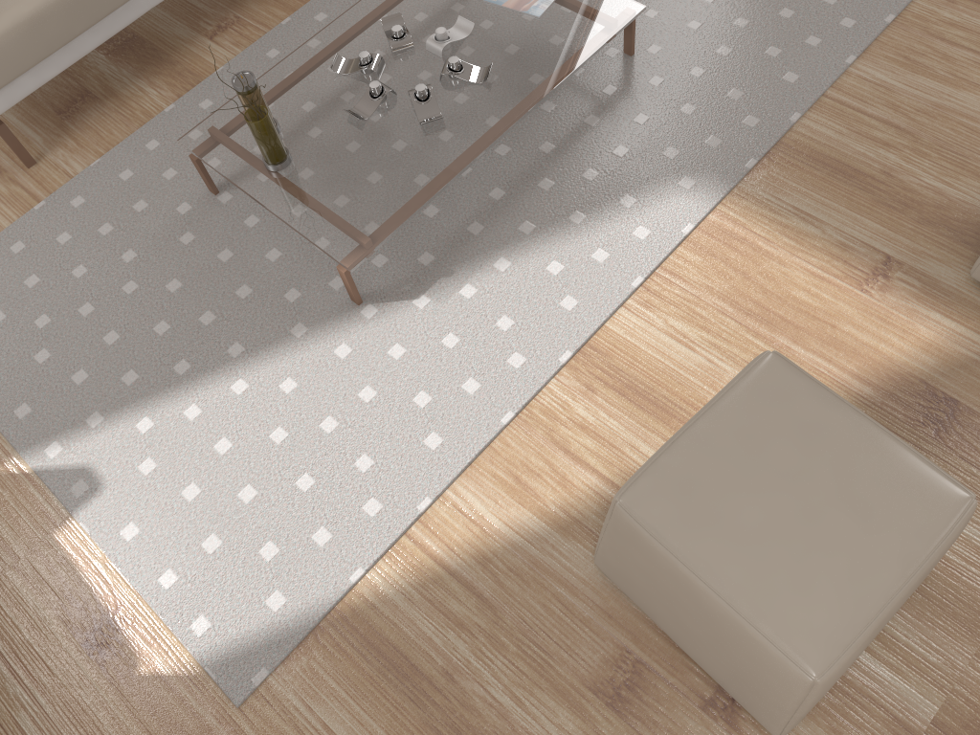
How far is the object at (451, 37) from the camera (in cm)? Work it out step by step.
Edge pixels: (429, 50), (469, 19)
Physical span ≈ 14.3 cm
Apparent span = √((469 − 429)² + (50 − 19)²) = 51 px
Focal length ≈ 850 px
Depth = focal length × physical span ÷ apparent span = 850 × 14.3 ÷ 51 = 238.3 cm
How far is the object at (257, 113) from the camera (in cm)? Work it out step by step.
Edge pixels: (216, 66), (274, 172)
Physical span ≈ 30.1 cm
Apparent span = √((274 − 216)² + (172 − 66)²) = 121 px
Depth = focal length × physical span ÷ apparent span = 850 × 30.1 ÷ 121 = 211.4 cm
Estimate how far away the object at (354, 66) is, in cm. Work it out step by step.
Edge pixels: (330, 66), (385, 64)
Physical span ≈ 15.5 cm
Apparent span = √((385 − 330)² + (66 − 64)²) = 55 px
Depth = focal length × physical span ÷ apparent span = 850 × 15.5 ÷ 55 = 239.5 cm
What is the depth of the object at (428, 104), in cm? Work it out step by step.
Edge pixels: (418, 84), (431, 121)
Physical span ≈ 10.8 cm
Apparent span = √((431 − 418)² + (121 − 84)²) = 39 px
Depth = focal length × physical span ÷ apparent span = 850 × 10.8 ÷ 39 = 235.4 cm
